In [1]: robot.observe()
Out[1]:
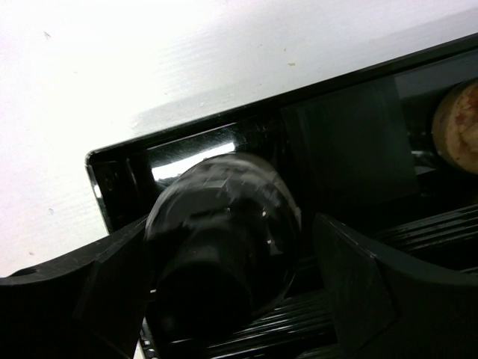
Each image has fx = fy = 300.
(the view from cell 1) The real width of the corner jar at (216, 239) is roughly 5.3 cm.
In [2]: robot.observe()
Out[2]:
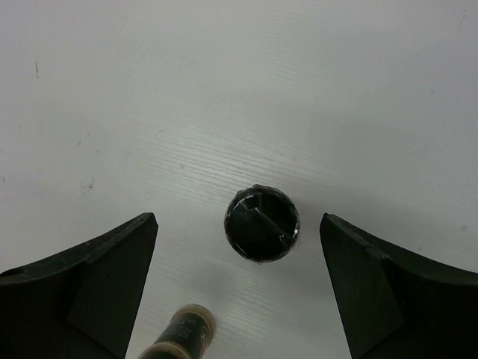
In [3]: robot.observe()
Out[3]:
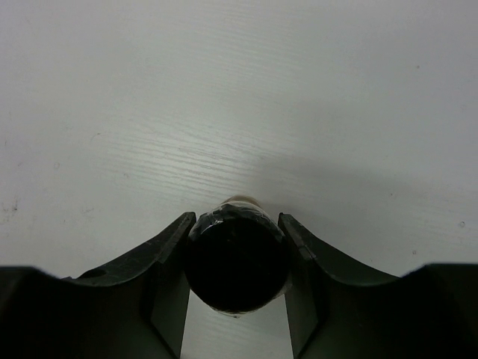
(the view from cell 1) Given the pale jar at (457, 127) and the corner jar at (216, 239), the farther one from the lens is the pale jar.
